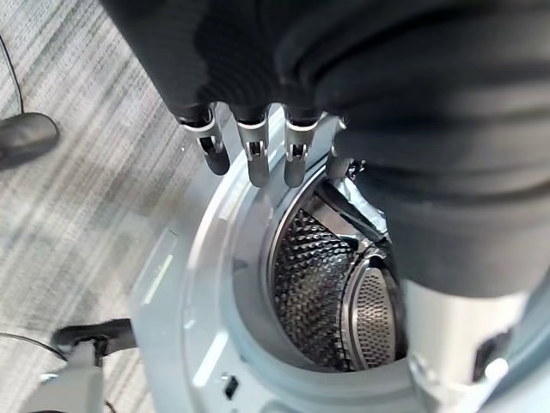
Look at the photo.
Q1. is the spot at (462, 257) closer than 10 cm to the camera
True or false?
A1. True

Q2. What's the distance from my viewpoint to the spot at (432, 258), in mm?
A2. 67 mm

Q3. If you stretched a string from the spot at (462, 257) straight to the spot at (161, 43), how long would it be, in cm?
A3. 9.2 cm

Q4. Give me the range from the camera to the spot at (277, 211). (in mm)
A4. 391 mm

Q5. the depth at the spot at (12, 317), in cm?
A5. 47.4 cm

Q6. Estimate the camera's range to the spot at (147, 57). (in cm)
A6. 7.8 cm

